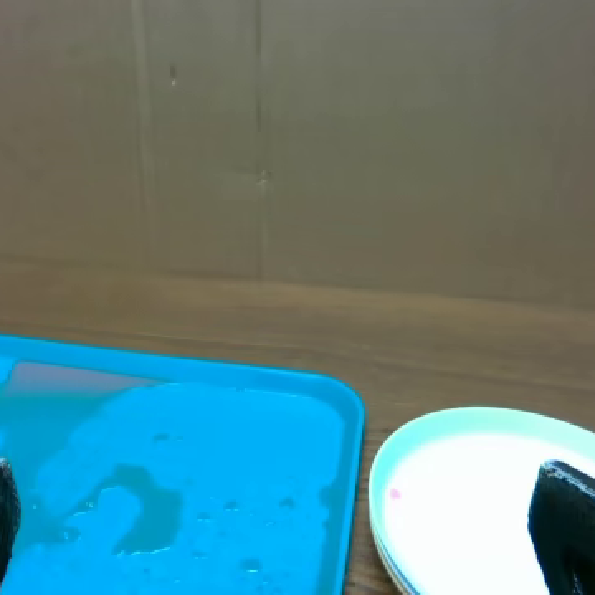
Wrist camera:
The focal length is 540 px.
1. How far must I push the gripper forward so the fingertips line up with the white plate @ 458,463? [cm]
20.1 cm ahead.
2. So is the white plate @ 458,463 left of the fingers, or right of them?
Right, no doubt.
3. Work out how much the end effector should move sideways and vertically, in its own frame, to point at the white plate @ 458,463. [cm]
Shift 12.1 cm to the right and 17.4 cm down.
